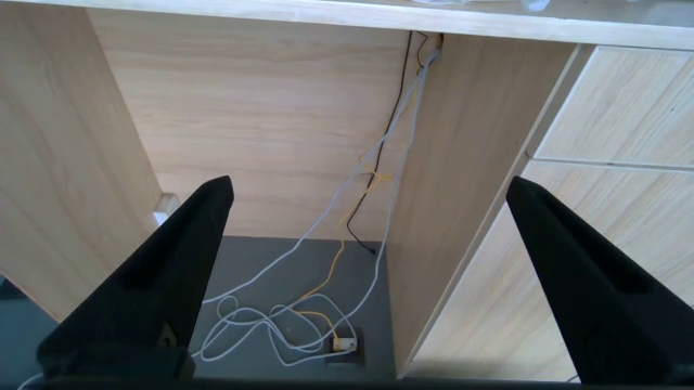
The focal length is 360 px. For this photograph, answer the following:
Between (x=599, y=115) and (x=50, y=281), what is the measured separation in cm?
88.9

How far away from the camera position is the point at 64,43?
67.9 cm

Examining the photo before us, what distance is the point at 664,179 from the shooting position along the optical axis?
39.3cm

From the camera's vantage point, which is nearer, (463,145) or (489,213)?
(489,213)

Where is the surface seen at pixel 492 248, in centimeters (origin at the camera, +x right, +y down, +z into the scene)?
(19.3, 5.8, 49.5)

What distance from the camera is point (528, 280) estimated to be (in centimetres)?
54.9

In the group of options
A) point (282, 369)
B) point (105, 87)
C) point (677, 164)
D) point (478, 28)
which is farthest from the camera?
point (282, 369)

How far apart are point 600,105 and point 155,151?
982 millimetres

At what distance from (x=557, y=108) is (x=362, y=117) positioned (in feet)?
1.889

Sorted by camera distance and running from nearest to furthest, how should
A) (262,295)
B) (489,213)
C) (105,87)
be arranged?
(489,213)
(105,87)
(262,295)

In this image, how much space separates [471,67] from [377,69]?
284 mm

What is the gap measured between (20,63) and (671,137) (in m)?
0.893

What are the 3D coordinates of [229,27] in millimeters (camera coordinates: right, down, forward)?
(-245, -364, 739)

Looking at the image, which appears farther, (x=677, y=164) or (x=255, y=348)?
(x=255, y=348)

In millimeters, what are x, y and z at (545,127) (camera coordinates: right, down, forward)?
(194, -78, 362)

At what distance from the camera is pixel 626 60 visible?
0.983 ft

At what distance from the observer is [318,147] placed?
0.953 metres

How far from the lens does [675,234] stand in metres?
0.462

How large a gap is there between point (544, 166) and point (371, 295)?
2.646 ft

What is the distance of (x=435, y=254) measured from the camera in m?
0.688

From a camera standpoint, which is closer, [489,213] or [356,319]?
[489,213]

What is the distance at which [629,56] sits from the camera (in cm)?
29.8

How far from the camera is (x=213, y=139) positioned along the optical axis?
3.082 ft
